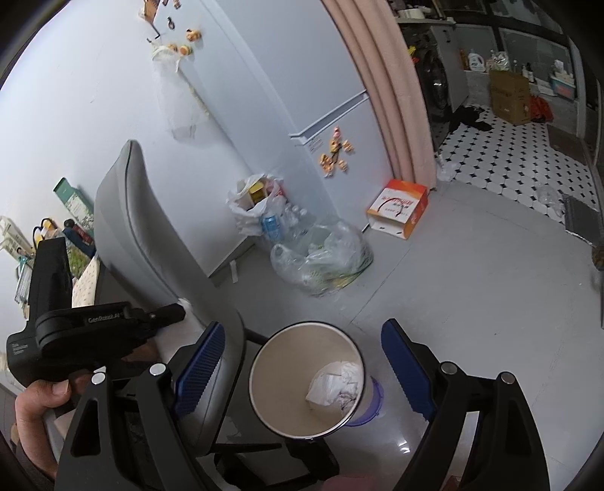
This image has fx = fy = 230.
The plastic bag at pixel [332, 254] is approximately 34.8 cm in width.
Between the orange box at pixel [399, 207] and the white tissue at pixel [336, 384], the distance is 76.6 cm.
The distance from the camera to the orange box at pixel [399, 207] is 94.6 cm.
